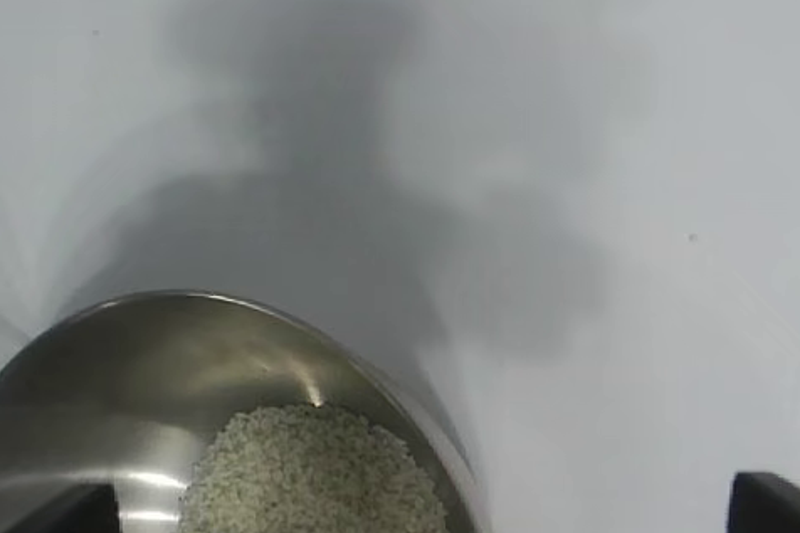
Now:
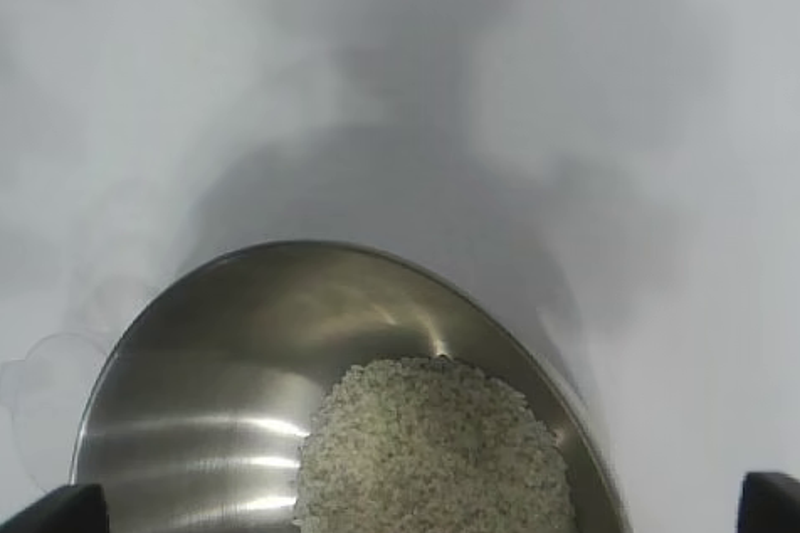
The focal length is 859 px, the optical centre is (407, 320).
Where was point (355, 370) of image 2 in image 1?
[239, 418]
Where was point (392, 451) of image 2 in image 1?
[275, 500]
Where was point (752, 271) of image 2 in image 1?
[616, 323]
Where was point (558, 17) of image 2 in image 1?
[437, 78]
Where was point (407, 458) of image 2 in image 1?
[290, 507]
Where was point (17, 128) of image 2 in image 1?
out of view
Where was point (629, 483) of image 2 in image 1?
[506, 527]
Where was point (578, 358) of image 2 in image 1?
[458, 406]
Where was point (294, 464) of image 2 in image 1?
[174, 517]
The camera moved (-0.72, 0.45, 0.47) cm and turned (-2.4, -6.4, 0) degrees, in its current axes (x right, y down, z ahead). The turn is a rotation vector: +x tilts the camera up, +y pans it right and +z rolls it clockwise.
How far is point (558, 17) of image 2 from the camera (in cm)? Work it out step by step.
In image 1: (437, 78)
Lens distortion: small
With the camera's turn undone = (437, 78) rotated by (2.4, 6.4, 0) degrees = (535, 36)
Parallax in x = 535 − 558 = -23 px
Pixels from centre = 535 − 407 = 128 px
Depth = (focal length × move right − pixels from centre × move ahead) / parallax = (859 × (-0.72) − 128 × 0.47) / (-23) = (-618.48 − 60.16) / (-23) = -678.64 / (-23) = 29.5 cm
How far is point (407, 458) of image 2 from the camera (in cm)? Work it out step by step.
In image 1: (290, 507)
Lens distortion: small
With the camera's turn undone = (290, 507) rotated by (2.4, 6.4, 0) degrees = (387, 468)
Parallax in x = 387 − 407 = -20 px
Pixels from centre = 387 − 407 = -20 px
Depth = (focal length × move right − pixels from centre × move ahead) / parallax = (859 × (-0.72) − (-20) × 0.47) / (-20) = (-618.48 − (-9.4)) / (-20) = -609.08 / (-20) = 30.5 cm
